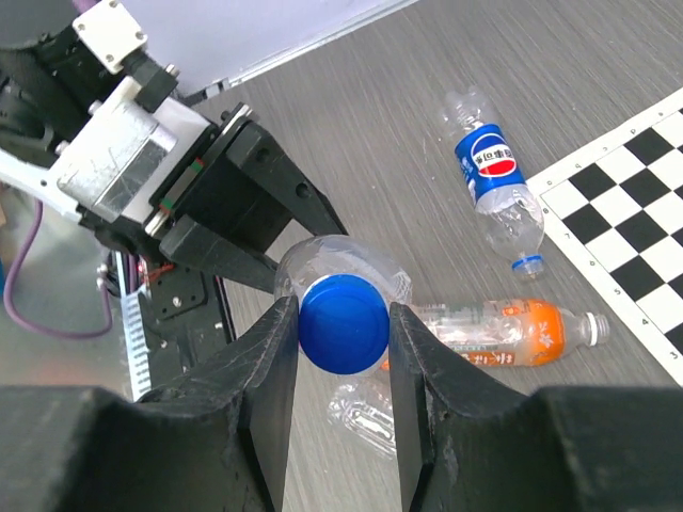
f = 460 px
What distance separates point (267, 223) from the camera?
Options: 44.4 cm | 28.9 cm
28.9 cm
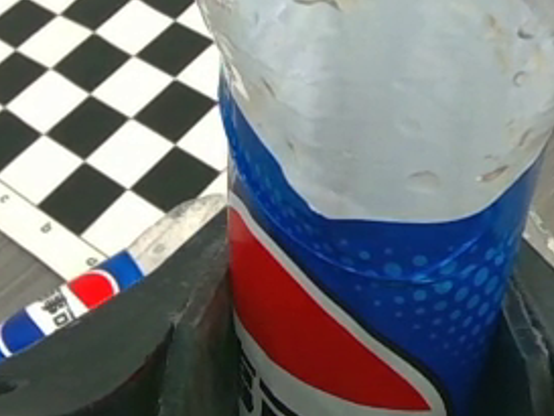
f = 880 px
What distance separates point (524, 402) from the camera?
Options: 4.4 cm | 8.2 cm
8.2 cm
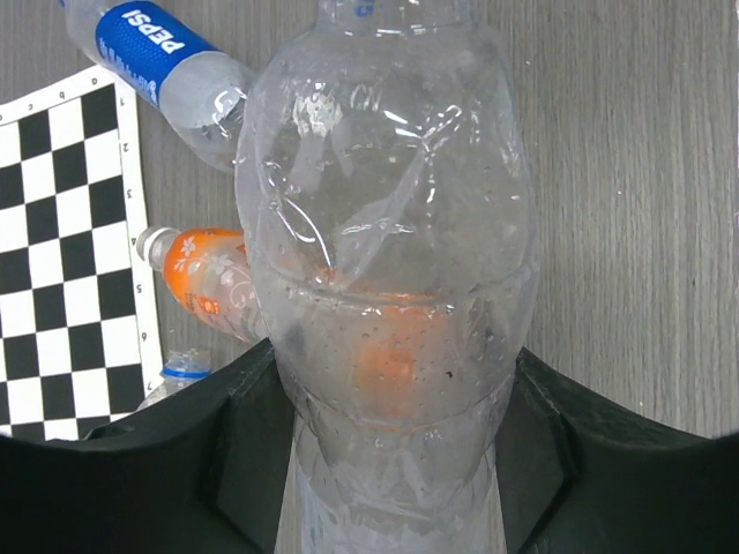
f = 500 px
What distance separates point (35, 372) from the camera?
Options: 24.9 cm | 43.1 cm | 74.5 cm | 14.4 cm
43.1 cm
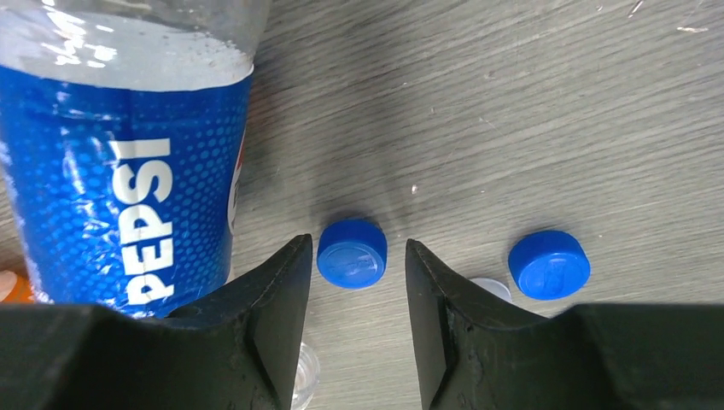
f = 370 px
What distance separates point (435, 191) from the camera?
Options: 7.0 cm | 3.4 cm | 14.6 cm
14.6 cm
